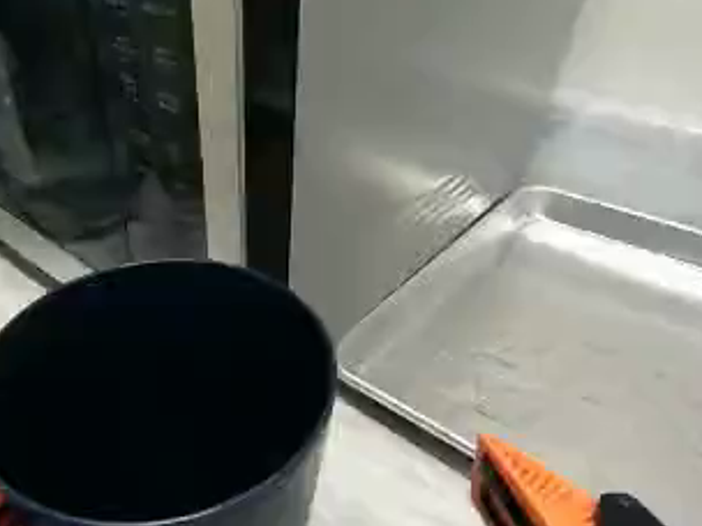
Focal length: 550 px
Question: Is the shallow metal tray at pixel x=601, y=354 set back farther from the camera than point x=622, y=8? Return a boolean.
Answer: False

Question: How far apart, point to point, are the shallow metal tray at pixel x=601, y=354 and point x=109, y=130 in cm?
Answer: 33.8 cm.

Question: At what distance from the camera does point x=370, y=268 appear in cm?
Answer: 33.4 cm.

